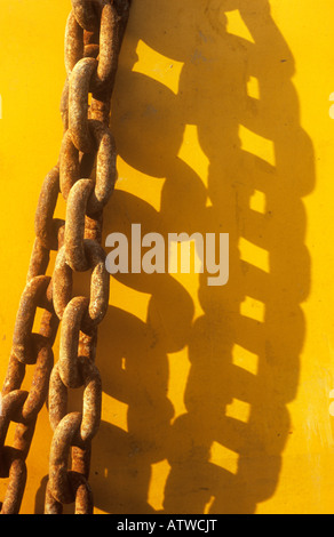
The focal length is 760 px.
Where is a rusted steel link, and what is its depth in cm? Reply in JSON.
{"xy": [80, 104], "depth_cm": 64.2}
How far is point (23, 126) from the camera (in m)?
0.723
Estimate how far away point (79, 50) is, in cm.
68.5
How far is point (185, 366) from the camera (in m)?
0.703
